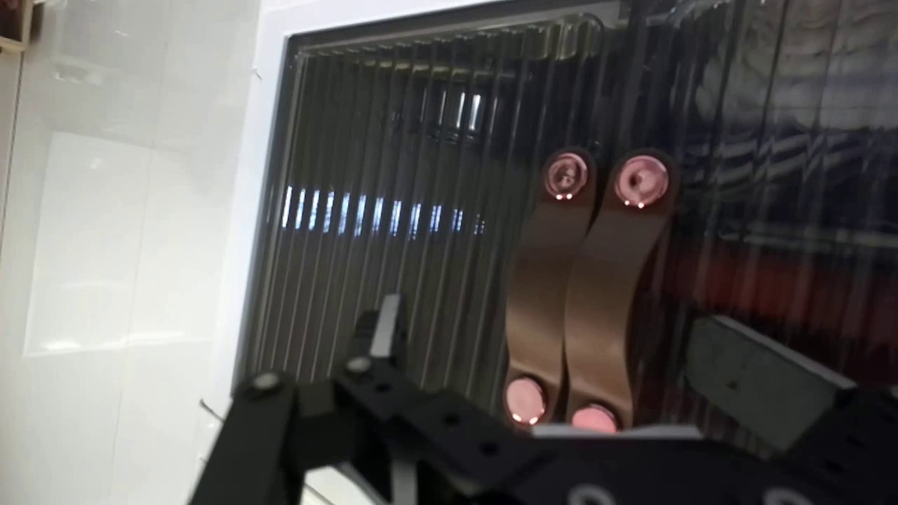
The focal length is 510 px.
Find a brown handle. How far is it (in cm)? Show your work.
Pixel: (643, 184)
Edge pixels: (590, 404), (640, 151)
Size in the image = sqrt((640 - 590)^2 + (404 - 151)^2) = 258 px
Physical size: about 7.7 cm
Depth = focal length * physical size / size in the image = 510 * 7.7 / 258 = 15.2 cm
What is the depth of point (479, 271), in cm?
19.2
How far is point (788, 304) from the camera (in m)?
0.13
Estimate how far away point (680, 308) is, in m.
0.15
